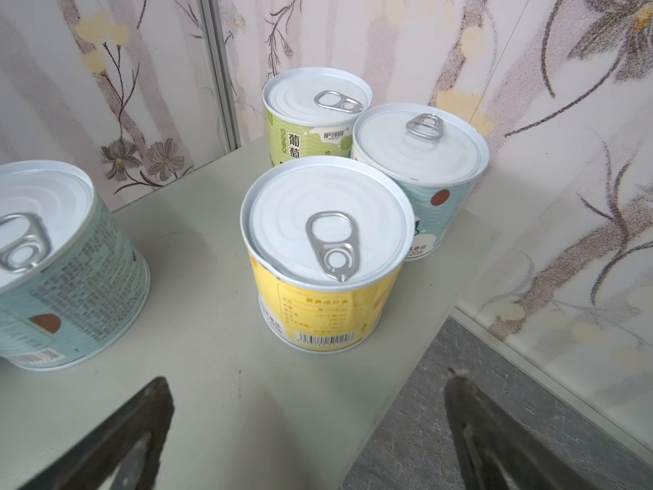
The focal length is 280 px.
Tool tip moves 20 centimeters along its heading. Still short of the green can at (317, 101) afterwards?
no

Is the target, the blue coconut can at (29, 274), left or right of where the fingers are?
left

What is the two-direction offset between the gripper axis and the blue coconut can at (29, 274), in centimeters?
10.3 centimeters left, 2.9 centimeters up

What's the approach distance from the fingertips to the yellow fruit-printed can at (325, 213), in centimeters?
approx. 5.3 centimeters

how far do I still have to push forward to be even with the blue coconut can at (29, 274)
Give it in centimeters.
approx. 2.6 centimeters

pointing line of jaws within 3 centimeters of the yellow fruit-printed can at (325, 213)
no

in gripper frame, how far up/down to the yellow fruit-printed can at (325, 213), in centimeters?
4.0 centimeters up

